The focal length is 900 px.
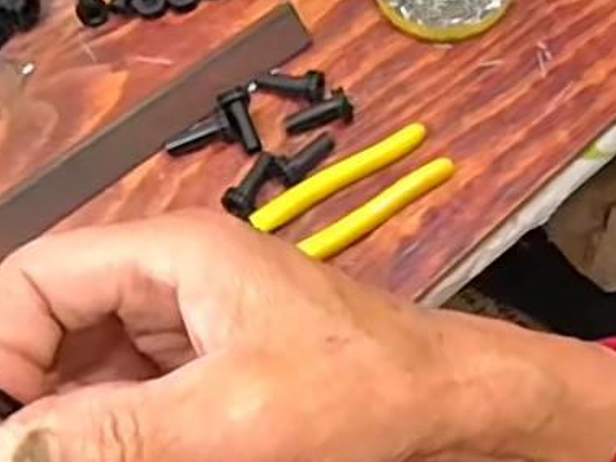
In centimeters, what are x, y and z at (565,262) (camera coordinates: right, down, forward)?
(33.3, 4.1, 115.0)

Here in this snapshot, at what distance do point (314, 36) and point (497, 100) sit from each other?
0.382 feet

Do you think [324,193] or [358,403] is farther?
[324,193]

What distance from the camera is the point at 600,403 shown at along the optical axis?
0.245m

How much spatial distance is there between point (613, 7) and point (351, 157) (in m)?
0.186

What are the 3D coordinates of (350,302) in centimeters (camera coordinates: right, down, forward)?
(1.1, 1.8, 22.6)

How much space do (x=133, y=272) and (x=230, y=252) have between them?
0.024 meters

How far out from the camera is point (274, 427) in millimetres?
202

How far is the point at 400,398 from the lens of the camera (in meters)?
0.217

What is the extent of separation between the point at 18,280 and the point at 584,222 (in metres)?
0.982

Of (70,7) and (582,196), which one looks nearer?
(70,7)

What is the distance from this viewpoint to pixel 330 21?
0.539m

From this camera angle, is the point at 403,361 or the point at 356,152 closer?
the point at 403,361

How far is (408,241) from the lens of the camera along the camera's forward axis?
46.9 centimetres

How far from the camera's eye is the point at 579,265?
1.137 metres

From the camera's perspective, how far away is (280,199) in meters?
0.476

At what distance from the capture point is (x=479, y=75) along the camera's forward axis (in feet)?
1.656

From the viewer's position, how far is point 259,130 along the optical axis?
0.510 metres

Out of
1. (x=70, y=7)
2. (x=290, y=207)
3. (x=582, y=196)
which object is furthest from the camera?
(x=582, y=196)

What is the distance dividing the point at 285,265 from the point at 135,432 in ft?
0.174

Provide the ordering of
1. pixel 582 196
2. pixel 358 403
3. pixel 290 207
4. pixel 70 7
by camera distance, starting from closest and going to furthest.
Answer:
pixel 358 403, pixel 290 207, pixel 70 7, pixel 582 196

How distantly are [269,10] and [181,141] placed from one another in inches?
4.10

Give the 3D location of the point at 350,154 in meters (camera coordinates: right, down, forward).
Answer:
(0.023, -0.042, 0.496)
